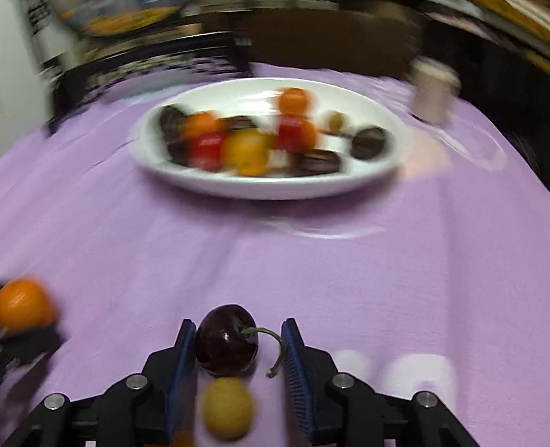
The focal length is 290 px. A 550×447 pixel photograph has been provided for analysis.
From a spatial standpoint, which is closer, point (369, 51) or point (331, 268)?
point (331, 268)

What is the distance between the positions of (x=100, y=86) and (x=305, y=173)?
18.41 inches

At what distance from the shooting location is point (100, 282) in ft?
0.504

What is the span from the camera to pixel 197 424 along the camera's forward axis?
0.324ft

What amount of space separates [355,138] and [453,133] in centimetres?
20.9

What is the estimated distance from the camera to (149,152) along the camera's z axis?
218 millimetres

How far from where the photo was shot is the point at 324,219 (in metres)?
0.197

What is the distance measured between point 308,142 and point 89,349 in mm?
194

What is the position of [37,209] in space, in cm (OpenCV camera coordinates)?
(-22.9, -2.2, 20.9)

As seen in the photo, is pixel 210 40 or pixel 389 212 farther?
pixel 210 40

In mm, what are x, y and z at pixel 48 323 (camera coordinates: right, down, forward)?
(-127, 54, 117)

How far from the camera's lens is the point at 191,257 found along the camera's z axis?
0.559 feet

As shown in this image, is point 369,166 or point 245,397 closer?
point 245,397

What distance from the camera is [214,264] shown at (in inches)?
6.54

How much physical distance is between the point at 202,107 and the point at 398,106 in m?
0.293

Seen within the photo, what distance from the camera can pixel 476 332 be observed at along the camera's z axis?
0.126m

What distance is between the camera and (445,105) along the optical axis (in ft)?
1.070
